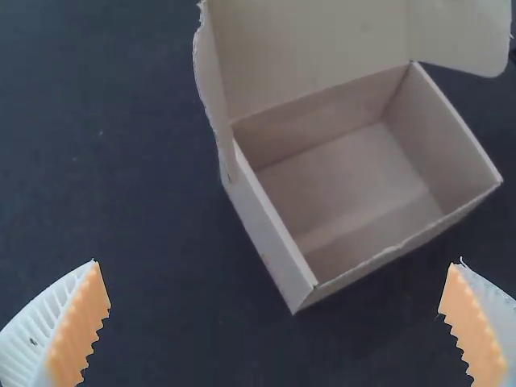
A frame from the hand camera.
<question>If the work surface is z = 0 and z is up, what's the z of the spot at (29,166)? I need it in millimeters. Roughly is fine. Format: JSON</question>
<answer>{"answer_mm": 0}</answer>
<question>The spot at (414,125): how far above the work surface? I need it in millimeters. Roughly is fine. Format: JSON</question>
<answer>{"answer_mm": 41}</answer>
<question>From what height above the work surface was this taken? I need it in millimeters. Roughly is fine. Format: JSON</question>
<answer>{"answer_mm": 337}</answer>
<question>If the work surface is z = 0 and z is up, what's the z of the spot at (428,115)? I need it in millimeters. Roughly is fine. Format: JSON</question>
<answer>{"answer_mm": 66}</answer>
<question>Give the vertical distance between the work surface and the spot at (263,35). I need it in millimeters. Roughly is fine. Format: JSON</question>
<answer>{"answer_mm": 143}</answer>
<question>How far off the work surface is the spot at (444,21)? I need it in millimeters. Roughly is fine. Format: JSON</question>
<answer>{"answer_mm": 150}</answer>
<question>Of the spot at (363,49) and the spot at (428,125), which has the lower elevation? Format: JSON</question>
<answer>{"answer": "spot at (428,125)"}</answer>
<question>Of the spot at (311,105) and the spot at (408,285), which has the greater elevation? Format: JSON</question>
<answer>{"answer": "spot at (311,105)"}</answer>
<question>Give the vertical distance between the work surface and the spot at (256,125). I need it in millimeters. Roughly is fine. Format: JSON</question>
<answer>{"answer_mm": 73}</answer>
